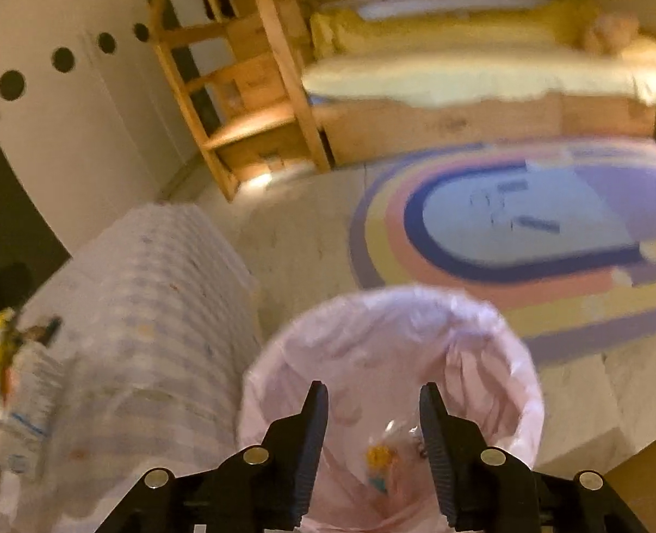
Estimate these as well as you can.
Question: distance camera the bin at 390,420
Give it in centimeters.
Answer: That's 43.6cm.

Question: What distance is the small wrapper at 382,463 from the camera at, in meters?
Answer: It's 0.408m away.

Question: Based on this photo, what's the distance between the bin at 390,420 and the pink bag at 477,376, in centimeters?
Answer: approx 17.4cm

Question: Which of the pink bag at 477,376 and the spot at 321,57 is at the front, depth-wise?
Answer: The closer one is the pink bag at 477,376.

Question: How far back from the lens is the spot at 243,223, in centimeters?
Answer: I'd say 123.0cm.

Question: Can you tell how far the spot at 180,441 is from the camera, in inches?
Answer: Estimated at 7.5in.

